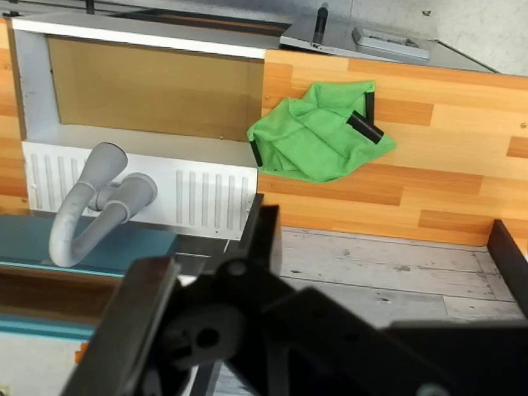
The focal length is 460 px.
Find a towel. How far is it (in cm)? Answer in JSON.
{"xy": [314, 134], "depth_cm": 56.9}
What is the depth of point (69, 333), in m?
0.565
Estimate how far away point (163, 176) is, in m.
0.659
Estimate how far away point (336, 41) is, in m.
0.650
